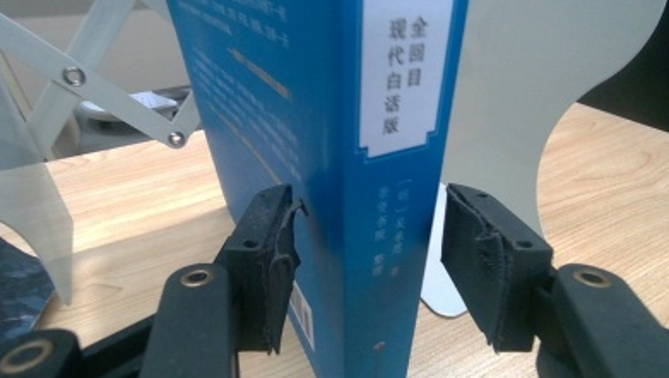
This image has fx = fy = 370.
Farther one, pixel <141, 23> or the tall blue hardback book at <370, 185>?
pixel <141, 23>

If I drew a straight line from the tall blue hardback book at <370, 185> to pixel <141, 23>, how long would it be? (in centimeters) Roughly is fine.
139cm

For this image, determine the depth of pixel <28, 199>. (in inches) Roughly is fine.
7in

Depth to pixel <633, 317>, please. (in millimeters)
57mm

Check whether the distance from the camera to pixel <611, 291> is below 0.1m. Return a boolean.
true

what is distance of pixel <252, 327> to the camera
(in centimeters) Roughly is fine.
7cm

